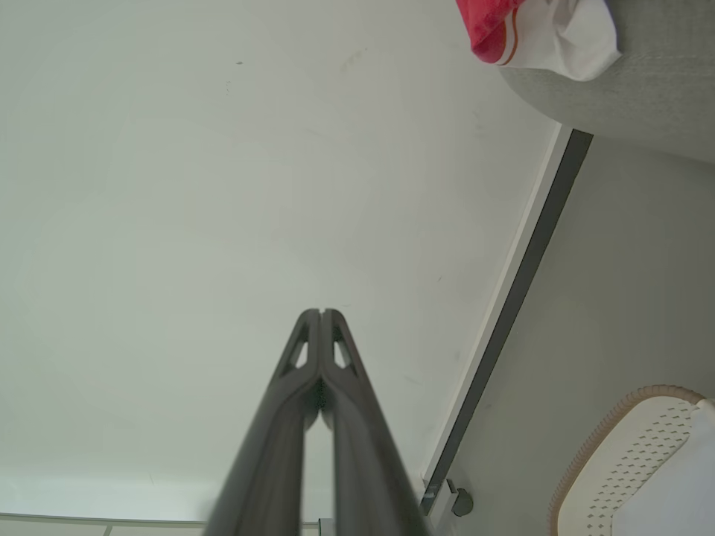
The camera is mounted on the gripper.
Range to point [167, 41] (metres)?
I'd say 0.513 m.
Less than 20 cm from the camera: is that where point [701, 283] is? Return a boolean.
false
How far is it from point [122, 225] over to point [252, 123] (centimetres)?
Approximately 29.7 cm.
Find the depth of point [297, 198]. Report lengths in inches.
The depth is 25.2 in.
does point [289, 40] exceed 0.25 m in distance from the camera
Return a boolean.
true
